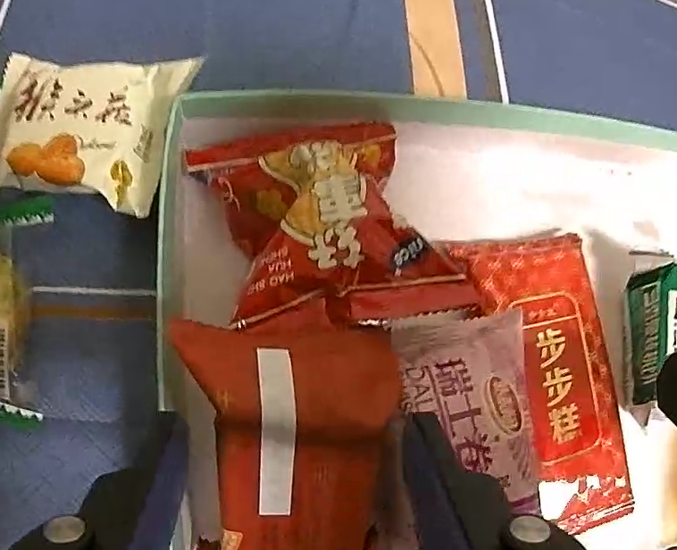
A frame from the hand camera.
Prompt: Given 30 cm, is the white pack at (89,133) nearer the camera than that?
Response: Yes.

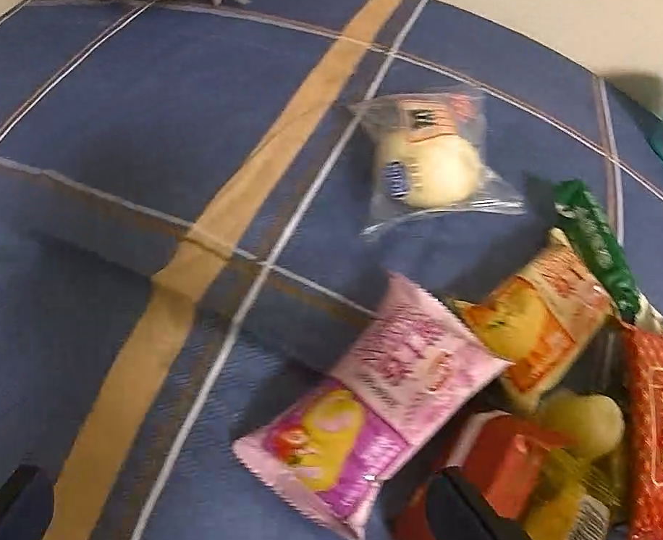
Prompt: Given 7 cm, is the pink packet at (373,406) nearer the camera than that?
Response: No.

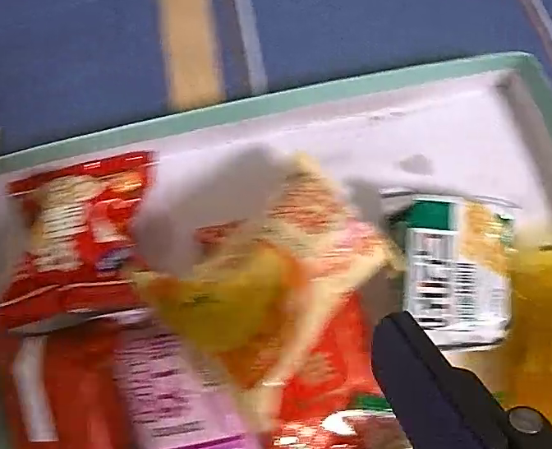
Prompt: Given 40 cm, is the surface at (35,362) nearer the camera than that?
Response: Yes.

